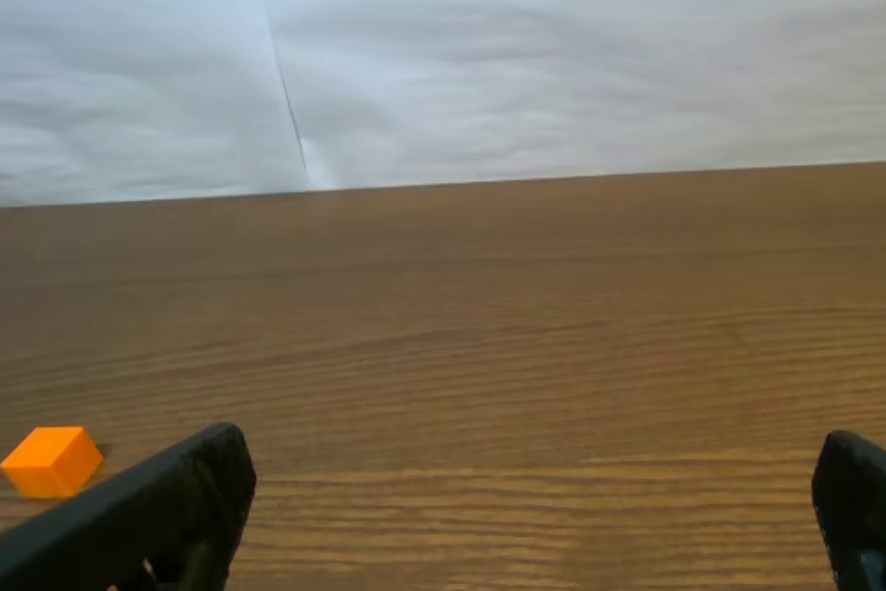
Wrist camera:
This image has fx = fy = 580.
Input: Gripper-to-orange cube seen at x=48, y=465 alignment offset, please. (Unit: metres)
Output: 0.25 m left, 0.15 m down
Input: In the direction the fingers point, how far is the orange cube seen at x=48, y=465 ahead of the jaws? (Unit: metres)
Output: roughly 0.14 m
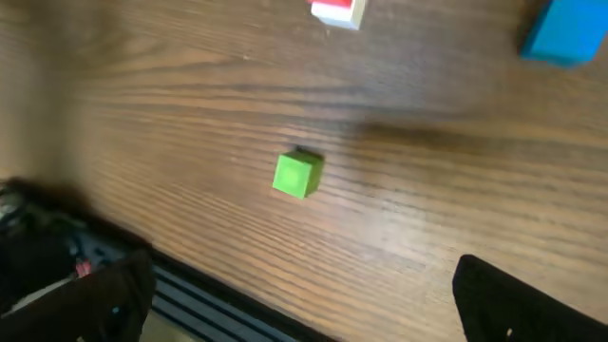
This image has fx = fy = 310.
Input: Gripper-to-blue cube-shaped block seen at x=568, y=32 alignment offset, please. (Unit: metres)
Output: 0.13 m right, 0.06 m up
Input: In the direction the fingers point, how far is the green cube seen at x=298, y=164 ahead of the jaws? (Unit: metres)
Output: roughly 0.12 m
